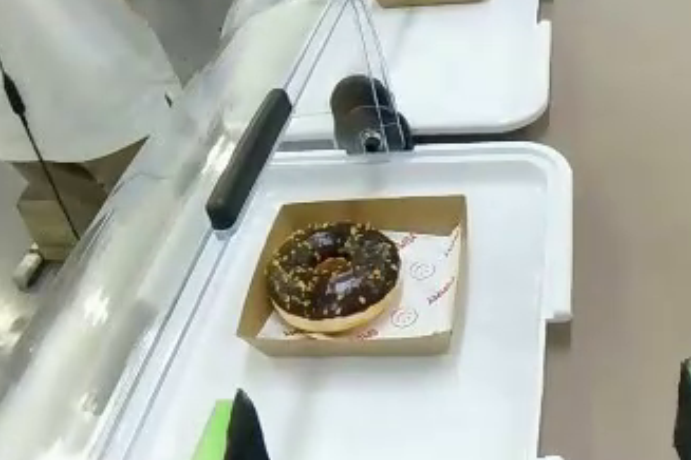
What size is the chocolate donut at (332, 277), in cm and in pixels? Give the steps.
Physical span ≈ 8.9 cm
Edges: (267, 278), (398, 278)
Span in the image = 398 − 267 = 131 px
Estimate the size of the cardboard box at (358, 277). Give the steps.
Physical span ≈ 14.8 cm
Edges: (252, 277), (465, 277)
Span in the image = 465 − 252 = 213 px
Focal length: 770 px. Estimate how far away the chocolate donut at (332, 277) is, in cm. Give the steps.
Distance = focal length × physical span / span in the image = 770 × 8.9 / 131 = 52.3 cm
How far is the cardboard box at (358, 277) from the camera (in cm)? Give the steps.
Distance = focal length × physical span / span in the image = 770 × 14.8 / 213 = 53.5 cm
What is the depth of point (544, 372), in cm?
46.2
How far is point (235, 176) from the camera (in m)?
0.33
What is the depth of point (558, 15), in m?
0.82
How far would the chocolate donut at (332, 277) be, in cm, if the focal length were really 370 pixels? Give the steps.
Distance = focal length × physical span / span in the image = 370 × 8.9 / 131 = 25.1 cm
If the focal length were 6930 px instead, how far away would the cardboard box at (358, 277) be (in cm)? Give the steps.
Distance = focal length × physical span / span in the image = 6930 × 14.8 / 213 = 481.5 cm
